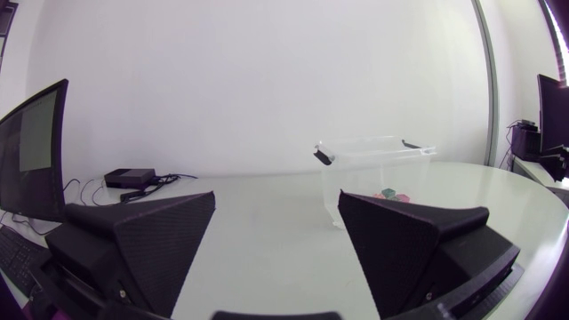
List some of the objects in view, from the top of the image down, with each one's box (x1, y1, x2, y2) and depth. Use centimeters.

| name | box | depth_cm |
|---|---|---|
| clear plastic bin | [315, 136, 436, 228] | 36.3 |
| black box | [104, 169, 156, 190] | 65.4 |
| black cable | [120, 174, 189, 204] | 77.8 |

